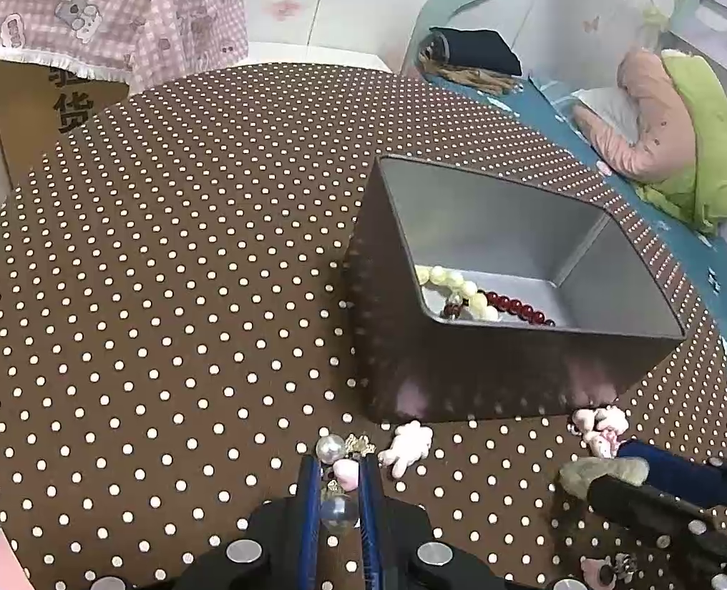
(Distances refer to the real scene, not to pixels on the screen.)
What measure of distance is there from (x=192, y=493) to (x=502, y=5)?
6.255ft

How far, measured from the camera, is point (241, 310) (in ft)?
0.660

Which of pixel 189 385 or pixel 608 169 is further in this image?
pixel 608 169

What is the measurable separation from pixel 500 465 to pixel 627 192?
142.2 cm

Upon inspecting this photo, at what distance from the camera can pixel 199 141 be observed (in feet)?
0.951

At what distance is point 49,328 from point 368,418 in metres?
0.153

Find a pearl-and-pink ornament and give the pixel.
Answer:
[341,479]

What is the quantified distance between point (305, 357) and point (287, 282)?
0.045 meters

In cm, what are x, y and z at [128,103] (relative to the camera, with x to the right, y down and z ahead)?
(-19.6, -17.2, 31.7)

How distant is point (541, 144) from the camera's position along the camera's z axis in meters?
0.456

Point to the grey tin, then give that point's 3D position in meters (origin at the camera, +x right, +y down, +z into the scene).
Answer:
(491, 372), at (0.048, 0.028, 0.159)

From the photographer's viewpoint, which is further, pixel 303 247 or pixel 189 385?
pixel 303 247

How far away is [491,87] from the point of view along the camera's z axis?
4.704 ft

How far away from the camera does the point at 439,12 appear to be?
4.711 ft

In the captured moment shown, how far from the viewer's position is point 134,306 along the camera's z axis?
0.187 m

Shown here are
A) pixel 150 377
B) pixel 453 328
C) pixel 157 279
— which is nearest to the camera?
pixel 453 328

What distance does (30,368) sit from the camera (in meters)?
0.151

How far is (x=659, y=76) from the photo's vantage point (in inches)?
46.44

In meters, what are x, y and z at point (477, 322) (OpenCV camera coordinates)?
(0.036, 0.008, 0.135)
